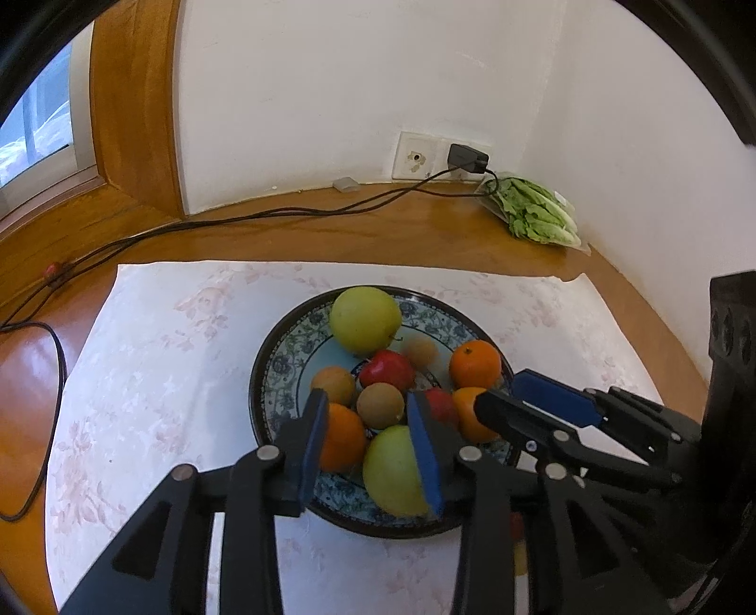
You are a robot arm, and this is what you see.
[request] To bring the blue patterned plate at 300,344 to the floral cloth at 158,385, should the robot move it toward the left or the right side of the image?
[reply] left
[request] The floral cloth at 158,385 is the target. Which way does the green apple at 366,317 have to move in the image to reach it, right or left?
[reply] left
[request] Does the green apple measure over 0.03 m across?
[reply] yes
[request] The kiwi at 382,402 needs to end up where the blue patterned plate at 300,344 is; how far left/right, up/down and forward/back should it go by the camera's axes? Use m.
[reply] left by 0.052 m, then up by 0.026 m, then forward by 0.044 m
